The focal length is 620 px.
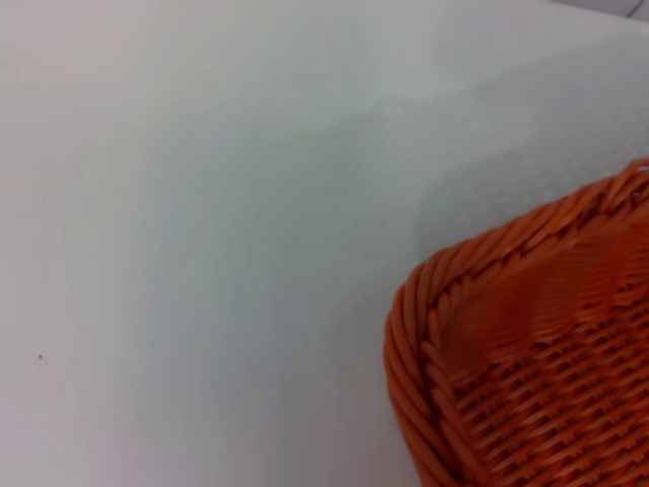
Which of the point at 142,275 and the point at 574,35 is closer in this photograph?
the point at 142,275

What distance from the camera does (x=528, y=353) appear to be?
0.26 meters

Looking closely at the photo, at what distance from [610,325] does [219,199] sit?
17.7 centimetres

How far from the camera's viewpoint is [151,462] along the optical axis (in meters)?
0.22

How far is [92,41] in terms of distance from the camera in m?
0.28

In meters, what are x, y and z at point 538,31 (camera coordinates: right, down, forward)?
(0.121, -0.117, 0.341)

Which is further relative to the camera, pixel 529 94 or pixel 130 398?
pixel 529 94

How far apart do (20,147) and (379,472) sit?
0.635ft

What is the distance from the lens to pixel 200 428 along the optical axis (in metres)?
0.23

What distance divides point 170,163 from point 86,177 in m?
0.03

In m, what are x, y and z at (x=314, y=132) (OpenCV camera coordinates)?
(-0.001, -0.054, 0.291)

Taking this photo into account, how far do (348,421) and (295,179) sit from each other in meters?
0.11

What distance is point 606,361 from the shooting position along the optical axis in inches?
10.25

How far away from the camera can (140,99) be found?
0.906 feet

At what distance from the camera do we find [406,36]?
1.071 ft

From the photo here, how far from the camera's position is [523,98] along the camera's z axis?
32.2 centimetres

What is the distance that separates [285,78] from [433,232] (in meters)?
0.10

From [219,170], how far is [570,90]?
0.19m

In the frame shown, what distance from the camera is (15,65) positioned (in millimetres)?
268

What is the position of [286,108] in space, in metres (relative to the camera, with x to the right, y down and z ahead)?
(-0.015, -0.065, 0.292)
